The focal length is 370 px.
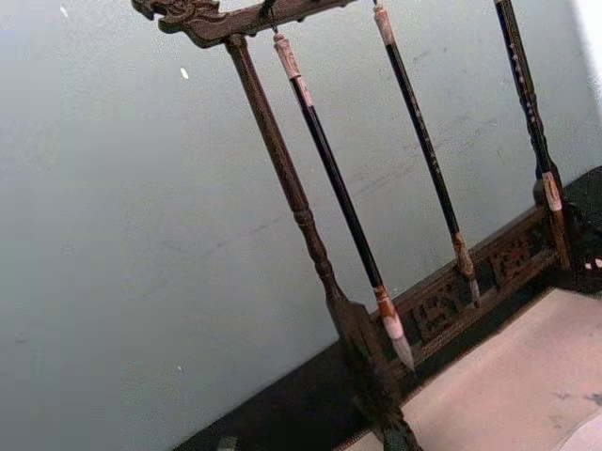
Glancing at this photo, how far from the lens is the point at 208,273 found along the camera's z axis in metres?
0.402

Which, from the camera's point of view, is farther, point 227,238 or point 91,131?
point 227,238

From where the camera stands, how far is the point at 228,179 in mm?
398

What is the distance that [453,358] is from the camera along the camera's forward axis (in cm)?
38.1

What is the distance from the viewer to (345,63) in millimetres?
429

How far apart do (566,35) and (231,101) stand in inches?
20.56

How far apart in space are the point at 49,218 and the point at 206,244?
0.147 metres

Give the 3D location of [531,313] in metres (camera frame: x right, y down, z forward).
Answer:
(0.247, 0.101, 0.396)

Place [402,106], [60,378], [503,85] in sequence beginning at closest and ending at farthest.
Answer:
[60,378] < [402,106] < [503,85]

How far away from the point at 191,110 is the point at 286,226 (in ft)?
0.529

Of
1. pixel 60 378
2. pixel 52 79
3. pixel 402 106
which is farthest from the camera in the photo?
pixel 402 106

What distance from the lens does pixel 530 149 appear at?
21.60 inches

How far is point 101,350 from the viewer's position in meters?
0.372

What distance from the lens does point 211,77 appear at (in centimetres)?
37.8

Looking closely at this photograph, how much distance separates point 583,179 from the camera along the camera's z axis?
0.585 metres

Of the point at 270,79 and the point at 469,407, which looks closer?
the point at 469,407

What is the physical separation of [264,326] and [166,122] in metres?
0.248

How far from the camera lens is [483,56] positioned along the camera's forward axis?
50.1 centimetres

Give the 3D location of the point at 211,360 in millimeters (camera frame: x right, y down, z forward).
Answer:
(-102, 158, 414)

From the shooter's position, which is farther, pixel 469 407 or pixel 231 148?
pixel 231 148

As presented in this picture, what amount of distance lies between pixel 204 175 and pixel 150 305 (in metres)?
0.147

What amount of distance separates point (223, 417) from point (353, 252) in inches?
9.71

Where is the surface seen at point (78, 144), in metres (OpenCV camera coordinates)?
(-0.209, -0.071, 0.343)
